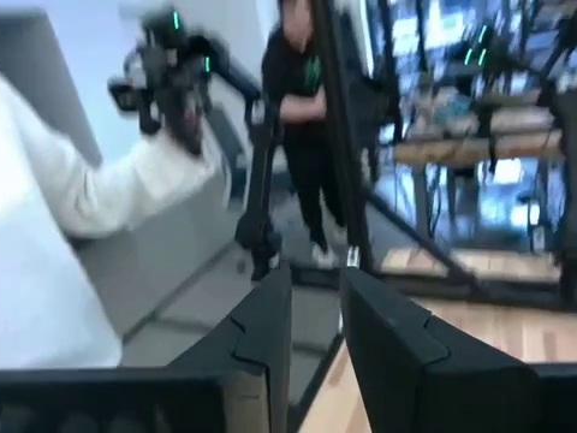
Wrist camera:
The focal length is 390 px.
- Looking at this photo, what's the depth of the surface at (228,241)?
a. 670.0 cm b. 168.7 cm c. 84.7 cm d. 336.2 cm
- d
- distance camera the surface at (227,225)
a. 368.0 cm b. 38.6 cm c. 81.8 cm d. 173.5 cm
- a
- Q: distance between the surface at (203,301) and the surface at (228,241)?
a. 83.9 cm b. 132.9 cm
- a
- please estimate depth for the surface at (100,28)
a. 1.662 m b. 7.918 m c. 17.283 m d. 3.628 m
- d
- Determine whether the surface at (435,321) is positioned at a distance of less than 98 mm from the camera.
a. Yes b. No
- a
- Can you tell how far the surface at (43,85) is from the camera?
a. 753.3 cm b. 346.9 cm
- b
